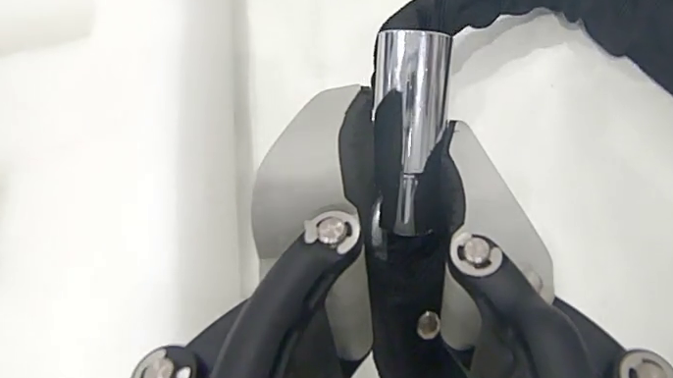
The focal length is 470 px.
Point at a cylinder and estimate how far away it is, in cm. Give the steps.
Pixel: (411, 59)
Edge pixels: (401, 234), (414, 30)
Apparent size = sqrt((414 - 401)^2 + (234 - 30)^2) = 204 px
Real size: about 5.1 cm
Distance from the camera = focal length * real size / apparent size = 470 * 5.1 / 204 = 11.8 cm
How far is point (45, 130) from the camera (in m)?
0.171
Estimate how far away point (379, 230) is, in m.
0.111
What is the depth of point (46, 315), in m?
0.139
